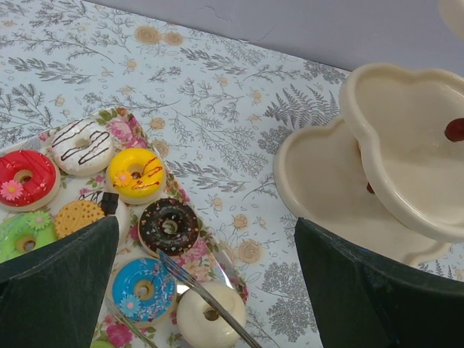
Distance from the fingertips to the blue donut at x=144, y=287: 184 millimeters.
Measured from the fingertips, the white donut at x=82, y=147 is 257 millimeters away.
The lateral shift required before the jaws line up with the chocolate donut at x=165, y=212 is 49 millimeters left.
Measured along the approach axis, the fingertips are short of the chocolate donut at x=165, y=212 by 113 millimeters.
